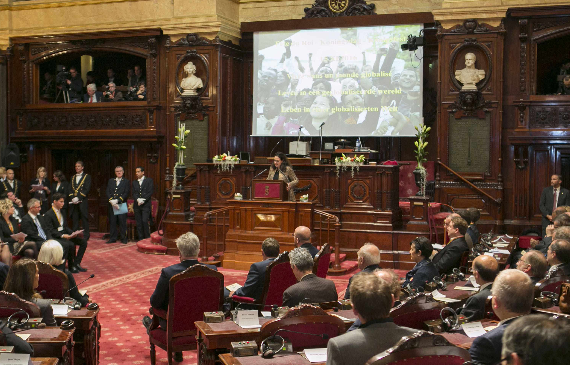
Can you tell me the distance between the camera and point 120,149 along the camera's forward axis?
1424 cm

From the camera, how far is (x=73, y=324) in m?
4.02

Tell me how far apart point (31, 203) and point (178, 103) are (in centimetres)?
522

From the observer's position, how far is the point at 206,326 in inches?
155

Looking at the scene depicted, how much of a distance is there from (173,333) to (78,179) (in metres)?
8.25

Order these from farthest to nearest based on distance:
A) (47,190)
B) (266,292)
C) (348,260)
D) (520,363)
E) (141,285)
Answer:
(47,190), (348,260), (141,285), (266,292), (520,363)

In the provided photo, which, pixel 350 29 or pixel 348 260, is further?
pixel 350 29

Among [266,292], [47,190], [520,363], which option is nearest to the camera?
[520,363]

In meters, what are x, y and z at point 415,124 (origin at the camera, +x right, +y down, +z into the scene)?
(2.63, -1.17, 12.46)

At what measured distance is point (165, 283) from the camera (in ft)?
16.1

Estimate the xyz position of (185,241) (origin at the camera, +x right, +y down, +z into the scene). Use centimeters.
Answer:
(-83, 49, 510)

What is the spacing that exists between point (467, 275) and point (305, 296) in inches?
102

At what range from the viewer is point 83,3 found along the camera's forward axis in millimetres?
13972

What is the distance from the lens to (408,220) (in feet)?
36.4

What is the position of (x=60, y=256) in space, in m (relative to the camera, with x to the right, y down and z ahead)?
(-1.97, 0.65, 5.33)

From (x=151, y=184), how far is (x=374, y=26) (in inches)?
222

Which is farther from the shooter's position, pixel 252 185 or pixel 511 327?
pixel 252 185

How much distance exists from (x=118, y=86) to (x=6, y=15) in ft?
9.93

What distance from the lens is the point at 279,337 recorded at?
3309mm

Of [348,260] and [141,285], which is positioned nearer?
[141,285]

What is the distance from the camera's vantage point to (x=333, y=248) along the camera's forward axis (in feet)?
31.4

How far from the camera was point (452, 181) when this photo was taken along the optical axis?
11.8m

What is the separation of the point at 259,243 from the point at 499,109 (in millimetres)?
5404
